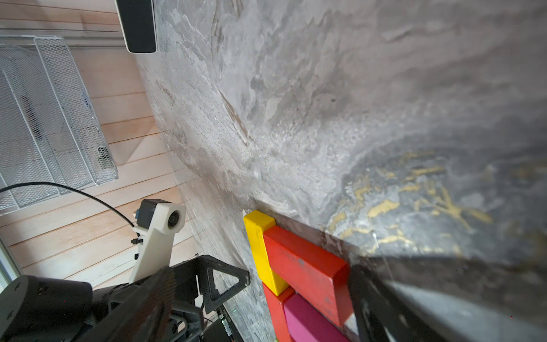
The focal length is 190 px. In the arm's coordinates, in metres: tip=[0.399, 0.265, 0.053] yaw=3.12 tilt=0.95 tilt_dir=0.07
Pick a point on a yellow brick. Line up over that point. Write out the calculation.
Yellow brick: at (259, 245)
Where the gripper would land: (304, 248)
Offset right in the picture ~ -0.039 m
Offset up in the picture ~ -0.036 m
Picture right, in the arm's axes = (cos(yaw), sin(yaw)) = (cos(3.12), sin(3.12)) = (-1.000, 0.022)
Picture up, in the arm's axes = (-sin(yaw), cos(yaw)) = (-0.022, -1.000)
Move = offset right * picture right + offset up * picture up = -0.039 * (-1.000, 0.022) + (-0.036) * (-0.022, -1.000) = (0.040, 0.035) m
Goal = tip + move = (0.399, 0.265) + (0.040, 0.035) = (0.439, 0.300) m
Length of the move = sqrt(0.040**2 + 0.035**2) = 0.053 m
Lined up to begin with (within 0.02 m)? 0.053 >= 0.02, so no
